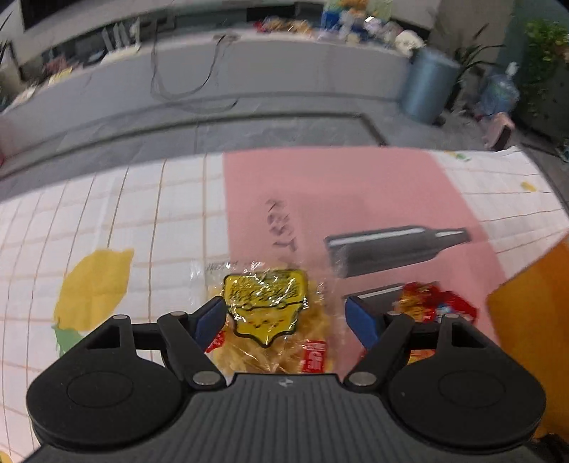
Distance of the surface at (442, 144) from the lens, in inches? Answer in a sentence.
The range from the camera to the surface at (442, 144) is 43.2 inches.
Camera-to-surface at (499, 207) range, in inches? Answer in a sentence.
By my estimate, the surface at (499, 207) is 11.3 inches from the camera.
Tell me which of the surface at (353, 162) and the surface at (313, 67) is more distant from the lens. Answer in a sentence.
Of the surface at (353, 162) and the surface at (313, 67), the one sitting further away is the surface at (313, 67).
Give me the range from the camera to the surface at (370, 26). (in inches) Answer in a sentence.
The camera's distance to the surface at (370, 26) comes out to 39.9 inches.
I'd like the distance from the camera to the surface at (386, 342). (in inches) Answer in a sentence.
In this image, the depth of the surface at (386, 342) is roughly 3.0 inches.
Give me the range from the camera to the surface at (485, 192). (in inches) Answer in a sentence.
In camera coordinates, the surface at (485, 192) has a depth of 11.8 inches.
